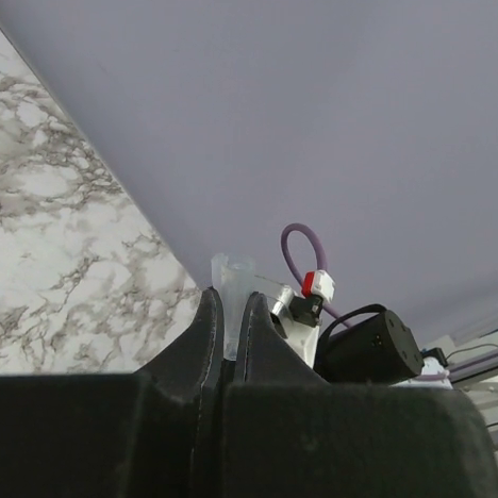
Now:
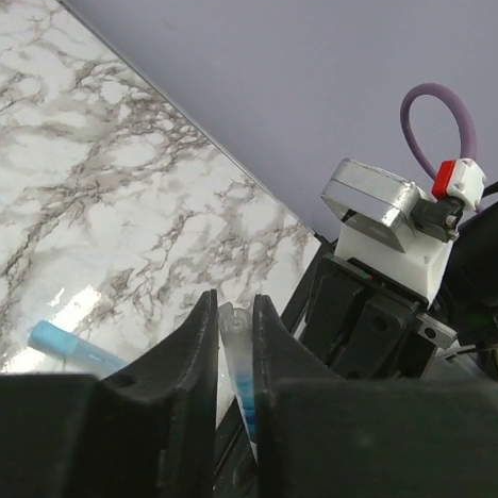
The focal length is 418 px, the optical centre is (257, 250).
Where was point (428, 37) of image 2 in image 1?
[339, 148]
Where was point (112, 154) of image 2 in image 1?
[20, 178]
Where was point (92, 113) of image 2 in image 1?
[4, 129]
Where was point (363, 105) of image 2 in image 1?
[277, 190]
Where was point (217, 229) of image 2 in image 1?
[121, 279]
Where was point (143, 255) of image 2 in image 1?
[40, 294]
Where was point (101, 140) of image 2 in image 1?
[10, 161]
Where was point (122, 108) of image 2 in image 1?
[38, 133]
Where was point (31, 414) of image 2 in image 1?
on the gripper
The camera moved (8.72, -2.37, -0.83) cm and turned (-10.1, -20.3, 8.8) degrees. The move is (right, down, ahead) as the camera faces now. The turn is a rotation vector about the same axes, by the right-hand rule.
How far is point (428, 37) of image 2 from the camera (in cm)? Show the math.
Same point in image 1: (339, 148)
Lens distortion: small
With the camera's turn undone = (339, 148) rotated by (10.1, 20.3, -8.8) degrees = (496, 16)
Disparity in x = 496 - 428 = 68 px
Pixels from centre = 496 - 257 = 239 px
Depth = (focal length · move right - pixels from centre · move ahead) / disparity = (418 · 8.72 - 239 · (-0.83)) / 68 = (3644.96 - (-198.37)) / 68 = 3843.33 / 68 = 56.5 cm
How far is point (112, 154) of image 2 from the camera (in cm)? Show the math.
Same point in image 1: (20, 178)
Lens distortion: small
With the camera's turn undone = (20, 178) rotated by (10.1, 20.3, -8.8) degrees = (171, 137)
Disparity in x = 171 - 112 = 59 px
Pixels from centre = 171 - 257 = -86 px
Depth = (focal length · move right - pixels from centre · move ahead) / disparity = (418 · 8.72 - (-86) · (-0.83)) / 59 = (3644.96 - 71.38) / 59 = 3573.58 / 59 = 60.6 cm
